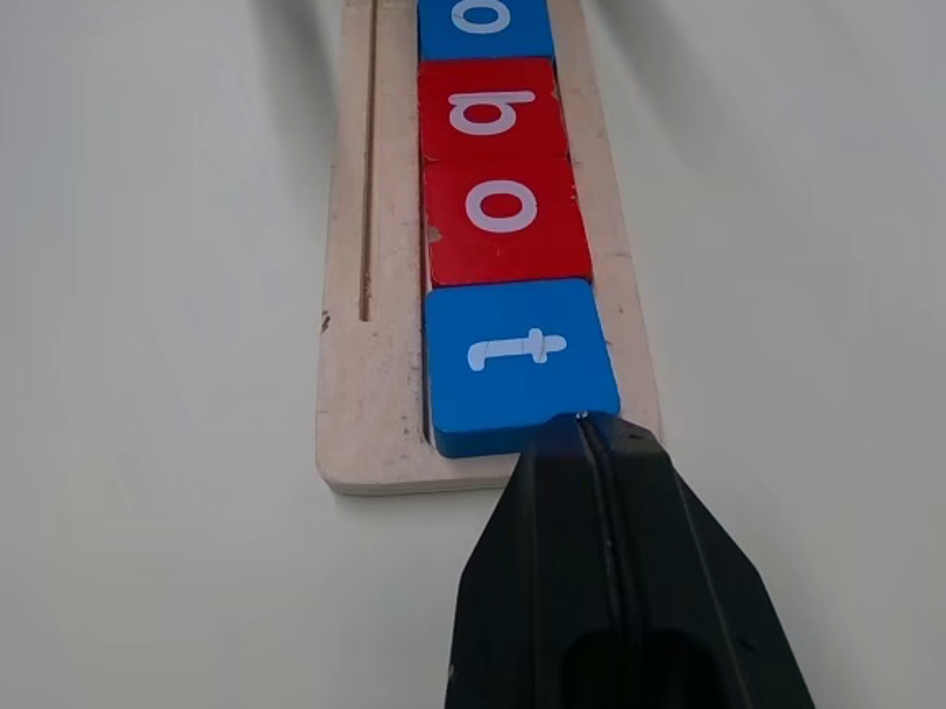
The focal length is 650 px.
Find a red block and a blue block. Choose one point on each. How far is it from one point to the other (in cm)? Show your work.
Red block: at (505, 222), depth ≈ 12.8 cm
Blue block: at (542, 366), depth ≈ 11.3 cm
Gap in the image plane ≈ 2.9 cm
Depth gap = 12.8 - 11.3 = 1.5 cm
Total distance = √(gap in the image plane² + depth gap²) = √(2.9² + 1.5²) = 3.3 cm
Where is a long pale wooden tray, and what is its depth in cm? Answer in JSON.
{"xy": [373, 424], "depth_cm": 11.7}
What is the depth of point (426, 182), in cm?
13.2
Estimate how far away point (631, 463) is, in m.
0.073
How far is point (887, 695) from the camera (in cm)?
10.9
